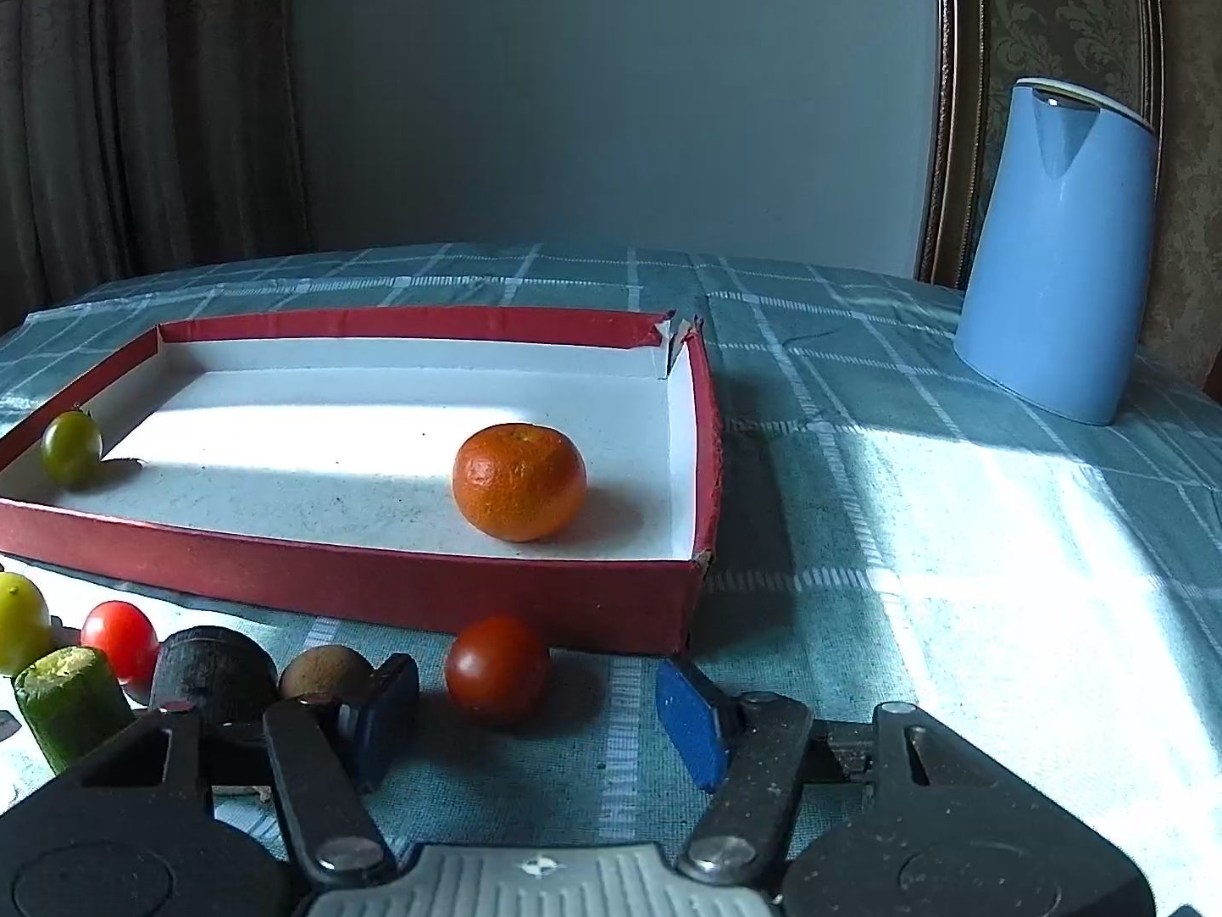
Suppose one were moved onto the camera's line of sight to the other, both keeping their distances. Which of the dark red tomato near (x=499, y=660) or the blue kettle near (x=1054, y=301) would do the blocking?
the dark red tomato

Which is horizontally closer to the image's right edge, the blue kettle near (x=1054, y=301) or the green tomato near (x=70, y=446)?
the blue kettle

Which half of the photo could be discarded by mistake without losing the green tomato near (x=70, y=446), left or right?
right

In the camera image, which one lacks the other on its left side: the blue kettle near (x=1054, y=301) or the dark red tomato near (x=499, y=660)?
the dark red tomato

